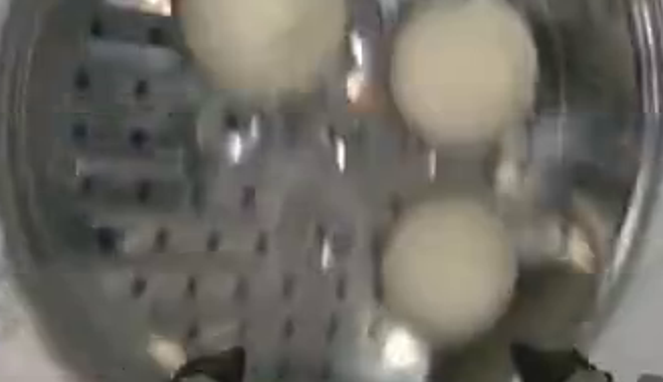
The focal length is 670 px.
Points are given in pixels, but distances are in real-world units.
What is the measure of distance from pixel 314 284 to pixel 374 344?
50 mm

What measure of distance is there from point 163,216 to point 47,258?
65 millimetres

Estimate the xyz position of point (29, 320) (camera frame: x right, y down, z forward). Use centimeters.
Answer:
(-11.5, 4.9, 25.5)

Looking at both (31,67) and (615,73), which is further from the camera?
(615,73)

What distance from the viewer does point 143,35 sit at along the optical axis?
0.30m

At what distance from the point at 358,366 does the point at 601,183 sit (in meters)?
0.16

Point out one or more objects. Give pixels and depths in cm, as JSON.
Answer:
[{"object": "steamer", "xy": [109, 165], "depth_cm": 30.1}]

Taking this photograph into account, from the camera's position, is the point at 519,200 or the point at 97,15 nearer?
the point at 97,15

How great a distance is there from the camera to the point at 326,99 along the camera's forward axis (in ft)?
1.10

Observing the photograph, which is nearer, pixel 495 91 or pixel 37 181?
pixel 37 181

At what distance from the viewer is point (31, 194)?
0.25 m

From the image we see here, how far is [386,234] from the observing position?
1.177 feet

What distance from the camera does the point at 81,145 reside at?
0.29 m

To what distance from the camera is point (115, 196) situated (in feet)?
1.00

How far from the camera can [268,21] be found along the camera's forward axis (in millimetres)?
281

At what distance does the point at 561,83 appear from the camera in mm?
369

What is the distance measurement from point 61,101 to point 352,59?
5.39 inches

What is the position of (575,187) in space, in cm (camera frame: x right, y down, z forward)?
(13.5, -0.2, 36.4)
